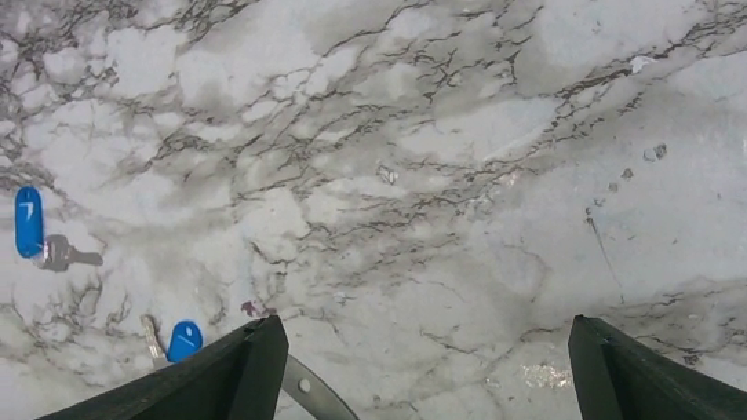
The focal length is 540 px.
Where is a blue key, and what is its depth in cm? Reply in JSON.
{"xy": [29, 203], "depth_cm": 36.4}
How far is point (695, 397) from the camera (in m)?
0.086
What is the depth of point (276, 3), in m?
0.280
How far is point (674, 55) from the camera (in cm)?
21.4
